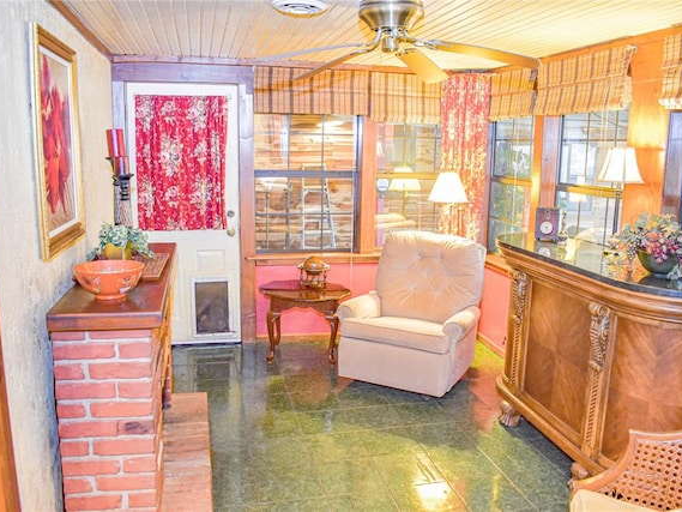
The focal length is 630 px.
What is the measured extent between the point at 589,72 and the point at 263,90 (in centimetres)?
237

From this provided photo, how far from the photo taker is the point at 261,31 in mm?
3605

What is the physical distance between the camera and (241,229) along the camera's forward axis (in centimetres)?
509

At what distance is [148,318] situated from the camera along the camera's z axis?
7.05 feet

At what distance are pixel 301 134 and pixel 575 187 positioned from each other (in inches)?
86.5

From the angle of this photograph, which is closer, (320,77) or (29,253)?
(29,253)

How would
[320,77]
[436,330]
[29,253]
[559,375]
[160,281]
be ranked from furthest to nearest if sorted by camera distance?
[320,77] → [436,330] → [559,375] → [160,281] → [29,253]

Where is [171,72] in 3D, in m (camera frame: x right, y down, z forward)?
(-1.27, -1.38, 4.76)

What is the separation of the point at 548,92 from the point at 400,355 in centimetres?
204

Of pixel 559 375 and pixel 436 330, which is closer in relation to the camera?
pixel 559 375

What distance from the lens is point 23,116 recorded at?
84.7 inches

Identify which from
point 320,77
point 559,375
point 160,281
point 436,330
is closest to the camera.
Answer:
point 160,281

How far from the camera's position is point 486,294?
5.25 m

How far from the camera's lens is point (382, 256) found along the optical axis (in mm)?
4711

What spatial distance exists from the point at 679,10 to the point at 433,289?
228cm

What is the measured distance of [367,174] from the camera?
5.22 meters

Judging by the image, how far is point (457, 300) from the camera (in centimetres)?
436

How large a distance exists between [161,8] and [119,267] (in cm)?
133

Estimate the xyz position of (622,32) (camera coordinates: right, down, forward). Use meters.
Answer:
(1.58, -1.25, 3.51)

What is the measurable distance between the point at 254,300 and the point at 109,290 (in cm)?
292

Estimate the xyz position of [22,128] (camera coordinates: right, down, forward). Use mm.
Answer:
(-1069, -426, 2125)

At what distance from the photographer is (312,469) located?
3235mm
